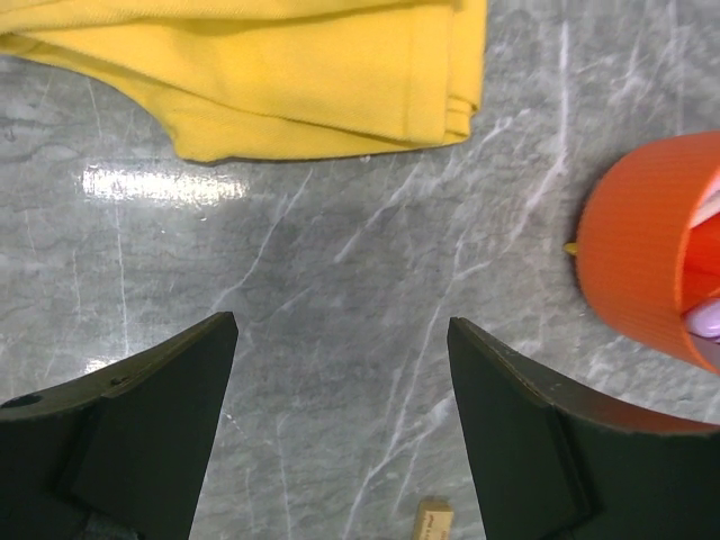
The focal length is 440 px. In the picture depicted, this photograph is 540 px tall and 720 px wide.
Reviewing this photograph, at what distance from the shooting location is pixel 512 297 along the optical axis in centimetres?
31.5

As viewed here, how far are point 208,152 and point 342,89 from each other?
0.080m

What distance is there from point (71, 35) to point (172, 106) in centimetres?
4.8

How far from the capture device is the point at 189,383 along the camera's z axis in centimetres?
11.0

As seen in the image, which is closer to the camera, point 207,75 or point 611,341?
point 207,75

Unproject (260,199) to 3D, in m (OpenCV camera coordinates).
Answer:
(-0.057, -0.043, 0.258)

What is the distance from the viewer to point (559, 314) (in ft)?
1.076

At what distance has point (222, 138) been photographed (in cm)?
22.9

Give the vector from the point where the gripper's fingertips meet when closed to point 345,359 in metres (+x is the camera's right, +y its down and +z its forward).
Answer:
(-0.002, 0.038, 0.136)

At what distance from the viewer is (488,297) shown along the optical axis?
309 mm

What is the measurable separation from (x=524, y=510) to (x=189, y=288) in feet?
0.711

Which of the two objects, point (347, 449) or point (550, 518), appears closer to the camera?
point (550, 518)

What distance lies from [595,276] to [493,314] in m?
0.071

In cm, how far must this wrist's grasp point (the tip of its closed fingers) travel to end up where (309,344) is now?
13.3

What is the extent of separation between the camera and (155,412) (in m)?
0.092

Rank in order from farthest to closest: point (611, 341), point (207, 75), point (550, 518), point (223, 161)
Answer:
point (611, 341) > point (223, 161) > point (207, 75) > point (550, 518)

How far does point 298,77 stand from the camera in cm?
23.5

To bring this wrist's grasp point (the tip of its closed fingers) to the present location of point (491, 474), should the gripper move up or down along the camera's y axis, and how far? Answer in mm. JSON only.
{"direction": "down", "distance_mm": 30}

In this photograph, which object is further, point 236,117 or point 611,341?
point 611,341

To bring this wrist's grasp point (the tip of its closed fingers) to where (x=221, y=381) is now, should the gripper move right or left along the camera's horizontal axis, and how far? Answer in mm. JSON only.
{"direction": "left", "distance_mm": 37}

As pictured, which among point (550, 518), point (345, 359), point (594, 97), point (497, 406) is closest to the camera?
point (550, 518)

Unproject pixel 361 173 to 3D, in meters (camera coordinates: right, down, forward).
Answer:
(0.002, -0.061, 0.273)

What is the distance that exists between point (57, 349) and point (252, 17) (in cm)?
20.3

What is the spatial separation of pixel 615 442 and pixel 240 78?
23.3 centimetres

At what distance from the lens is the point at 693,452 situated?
4.5 centimetres

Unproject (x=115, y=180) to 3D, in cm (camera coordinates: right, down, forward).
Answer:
(-13.1, -5.0, 23.6)

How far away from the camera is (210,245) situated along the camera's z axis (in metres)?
0.253
